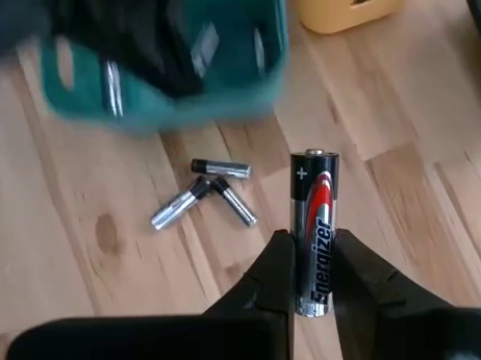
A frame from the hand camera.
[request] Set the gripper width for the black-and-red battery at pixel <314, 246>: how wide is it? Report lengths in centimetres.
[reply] 1.1
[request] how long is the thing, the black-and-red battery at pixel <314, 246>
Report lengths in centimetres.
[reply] 4.8
